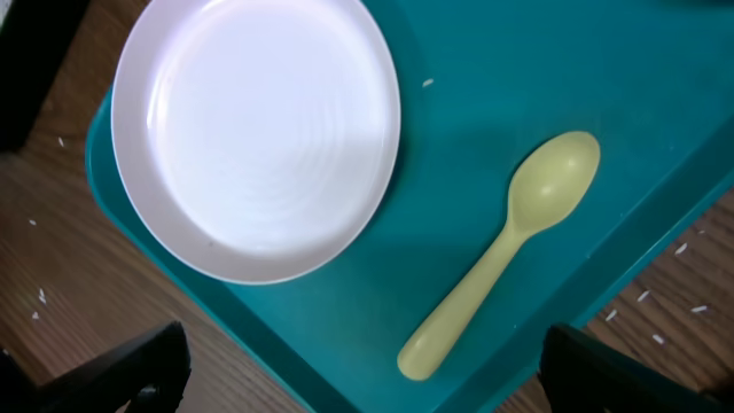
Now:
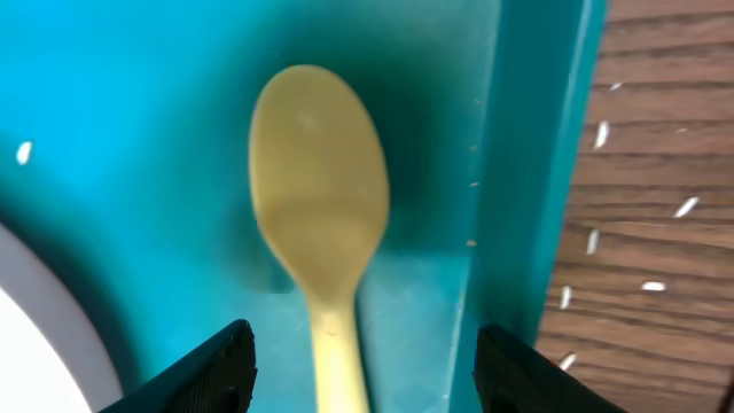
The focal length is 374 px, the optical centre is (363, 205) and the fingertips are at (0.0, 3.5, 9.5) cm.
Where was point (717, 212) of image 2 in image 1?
[712, 323]
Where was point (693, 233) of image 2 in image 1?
[694, 325]
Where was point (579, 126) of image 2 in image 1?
[674, 238]
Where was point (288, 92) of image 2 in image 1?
[573, 142]
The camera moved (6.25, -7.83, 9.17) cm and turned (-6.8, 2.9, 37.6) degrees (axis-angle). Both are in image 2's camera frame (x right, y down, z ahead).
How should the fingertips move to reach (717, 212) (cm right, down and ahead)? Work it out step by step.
In image 1: (712, 323)
Lens distortion: small
Corrected for the turn = (712, 323) rotated by (6.8, -2.9, -37.6) degrees = (667, 55)
Shift in y = 55 - 212 = -157 px
Pixels from centre = 55 - 205 = -150 px
Depth = (focal length * move down - pixels from centre * move ahead) / shift = (374 * (-7.83) - (-150) * 9.17) / (-157) = (-2928.42 - (-1375.5)) / (-157) = -1552.92 / (-157) = 9.9 cm
Right of the camera ≈ 9.5 cm
Down from the camera ≈ 0.2 cm
Offset = (right, down, depth) - fingertips = (9.5, 0.2, 9.9) - (0.0, 3.5, 9.5) = (9.5, -3.3, 0.4) cm
Between the fingers? no
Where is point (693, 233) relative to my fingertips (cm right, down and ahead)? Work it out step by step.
In image 1: (694, 325)
Lens distortion: small
Corrected for the turn = (694, 325) rotated by (6.8, -2.9, -37.6) degrees = (654, 67)
Shift in y = 67 - 233 = -166 px
Pixels from centre = 67 - 205 = -138 px
Depth = (focal length * move down - pixels from centre * move ahead) / shift = (374 * (-7.83) - (-138) * 9.17) / (-166) = (-2928.42 - (-1265.46)) / (-166) = -1662.96 / (-166) = 10.0 cm
Right of the camera = (x - centre x) * depth / focal length = (693 - 363) * 10.0 / 374 = 8.8 cm
Down from the camera = (y - centre y) * depth / focal length = (233 - 205) * 10.0 / 374 = 0.7 cm
Offset = (right, down, depth) - fingertips = (8.8, 0.7, 10.0) - (0.0, 3.5, 9.5) = (8.8, -2.8, 0.5) cm
Between the fingers? no
